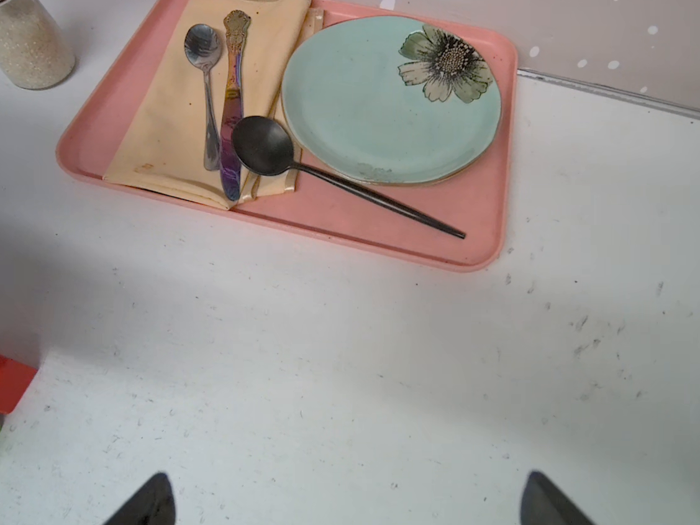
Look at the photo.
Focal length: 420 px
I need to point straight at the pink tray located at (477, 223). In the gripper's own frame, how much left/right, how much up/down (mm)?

103 millimeters to the right, 44 millimeters down

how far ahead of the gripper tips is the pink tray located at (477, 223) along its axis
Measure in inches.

about 10.1 inches

